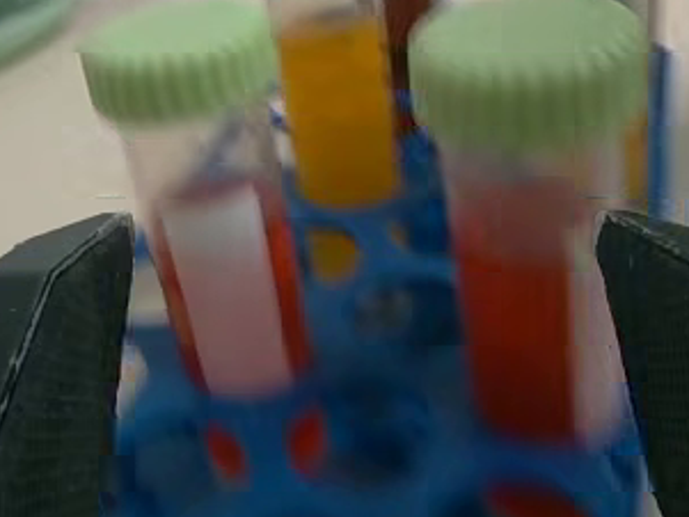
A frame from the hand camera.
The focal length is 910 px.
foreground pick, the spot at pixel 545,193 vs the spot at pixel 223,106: spot at pixel 545,193
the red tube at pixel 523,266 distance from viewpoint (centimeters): 14.7
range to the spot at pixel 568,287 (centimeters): 14.8
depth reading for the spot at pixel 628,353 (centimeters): 10.0
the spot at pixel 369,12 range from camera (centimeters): 22.6
